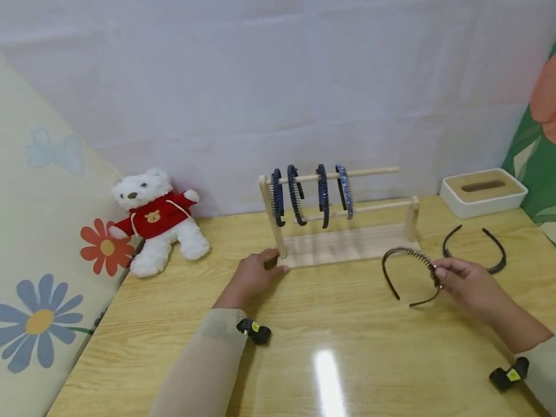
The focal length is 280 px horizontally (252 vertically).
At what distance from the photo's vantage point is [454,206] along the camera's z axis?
0.652 m

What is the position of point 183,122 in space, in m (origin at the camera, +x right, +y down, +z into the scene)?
(-0.201, -0.209, 0.674)

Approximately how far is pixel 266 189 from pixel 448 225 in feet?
1.533

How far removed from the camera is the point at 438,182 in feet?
2.347

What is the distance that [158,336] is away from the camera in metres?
0.599

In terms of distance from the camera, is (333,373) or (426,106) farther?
(426,106)

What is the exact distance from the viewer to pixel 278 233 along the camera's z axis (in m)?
0.621

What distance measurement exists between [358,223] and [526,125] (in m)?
0.479

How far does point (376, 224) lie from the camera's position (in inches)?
27.21

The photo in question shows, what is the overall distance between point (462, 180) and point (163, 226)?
768 millimetres

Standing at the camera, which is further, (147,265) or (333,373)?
(147,265)

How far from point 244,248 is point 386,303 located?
14.79 inches

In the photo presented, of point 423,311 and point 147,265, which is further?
point 147,265

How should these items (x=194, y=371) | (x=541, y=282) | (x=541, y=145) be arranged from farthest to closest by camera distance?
(x=541, y=145), (x=541, y=282), (x=194, y=371)

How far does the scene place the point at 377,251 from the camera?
617mm

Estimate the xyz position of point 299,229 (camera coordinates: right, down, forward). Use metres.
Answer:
(0.058, 0.061, 0.740)

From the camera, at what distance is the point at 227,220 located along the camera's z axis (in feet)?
2.754

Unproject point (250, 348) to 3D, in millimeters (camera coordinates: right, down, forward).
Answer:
(-47, 280, 532)

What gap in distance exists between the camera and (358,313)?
539mm

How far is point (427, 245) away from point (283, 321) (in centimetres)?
37.8

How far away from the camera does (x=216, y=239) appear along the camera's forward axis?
2.565 feet

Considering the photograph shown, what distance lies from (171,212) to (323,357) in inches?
19.81

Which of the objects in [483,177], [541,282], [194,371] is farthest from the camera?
[483,177]
